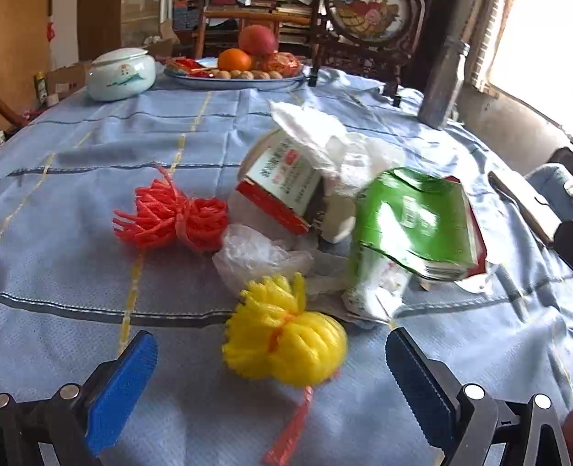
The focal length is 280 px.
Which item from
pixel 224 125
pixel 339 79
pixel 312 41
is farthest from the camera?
pixel 339 79

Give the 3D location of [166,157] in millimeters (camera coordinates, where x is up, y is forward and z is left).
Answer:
(75, 251, 116)

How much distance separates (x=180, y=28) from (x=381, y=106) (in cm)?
453.3

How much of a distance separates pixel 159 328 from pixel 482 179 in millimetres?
457

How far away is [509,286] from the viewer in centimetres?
19.6

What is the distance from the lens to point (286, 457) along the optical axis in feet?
0.30

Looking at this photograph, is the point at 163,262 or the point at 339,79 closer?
the point at 163,262

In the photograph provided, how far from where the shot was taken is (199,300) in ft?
0.48

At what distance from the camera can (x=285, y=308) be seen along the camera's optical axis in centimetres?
10.2

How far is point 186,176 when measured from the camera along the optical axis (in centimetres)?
23.4

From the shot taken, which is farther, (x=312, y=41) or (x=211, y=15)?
(x=211, y=15)

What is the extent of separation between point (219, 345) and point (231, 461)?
2.32 inches

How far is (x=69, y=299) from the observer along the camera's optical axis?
0.13m

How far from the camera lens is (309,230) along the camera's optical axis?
5.94 inches

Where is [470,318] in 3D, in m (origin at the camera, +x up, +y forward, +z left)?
(-0.059, 0.167, -0.135)

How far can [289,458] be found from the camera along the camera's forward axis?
0.09 metres

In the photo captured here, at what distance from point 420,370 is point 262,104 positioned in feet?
1.37
